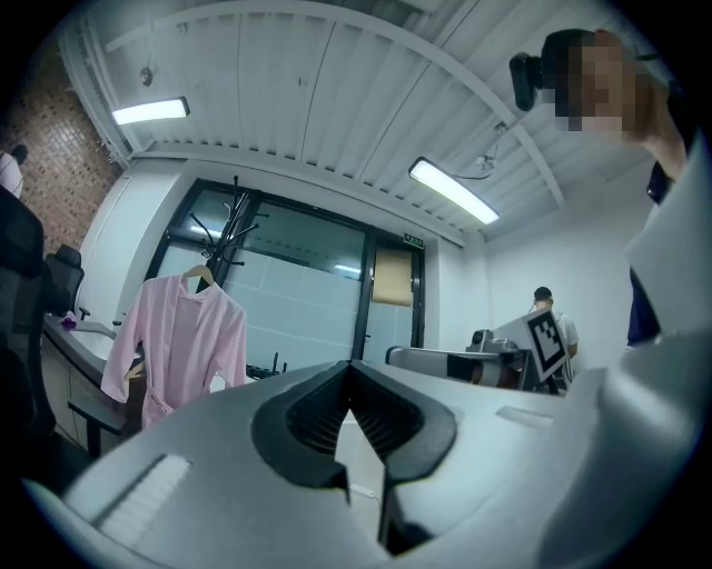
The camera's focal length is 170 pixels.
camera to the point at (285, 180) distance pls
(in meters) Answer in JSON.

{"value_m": 1.73}

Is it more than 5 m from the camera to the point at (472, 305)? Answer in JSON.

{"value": false}

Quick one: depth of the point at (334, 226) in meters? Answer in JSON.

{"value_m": 2.27}

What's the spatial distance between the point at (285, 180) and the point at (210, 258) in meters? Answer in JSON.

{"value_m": 1.57}

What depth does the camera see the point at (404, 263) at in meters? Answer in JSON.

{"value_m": 2.50}

